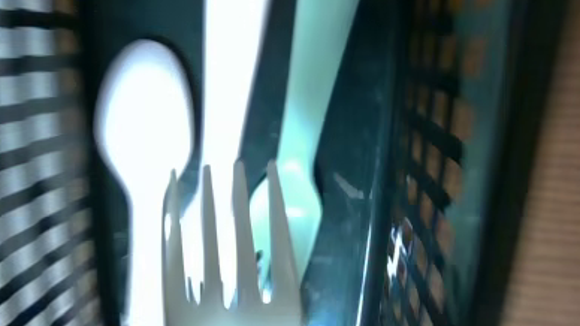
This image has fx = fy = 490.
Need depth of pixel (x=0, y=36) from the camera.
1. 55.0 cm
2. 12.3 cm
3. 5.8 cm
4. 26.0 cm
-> 2
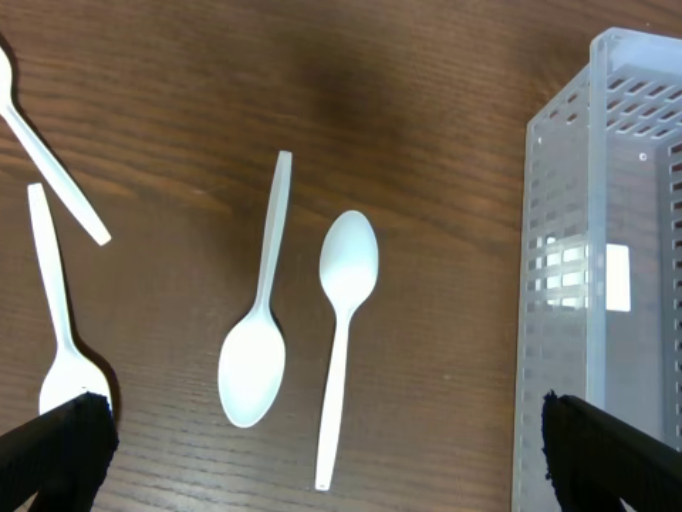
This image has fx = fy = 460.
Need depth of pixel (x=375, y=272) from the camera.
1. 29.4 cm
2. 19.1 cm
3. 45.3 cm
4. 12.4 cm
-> 1
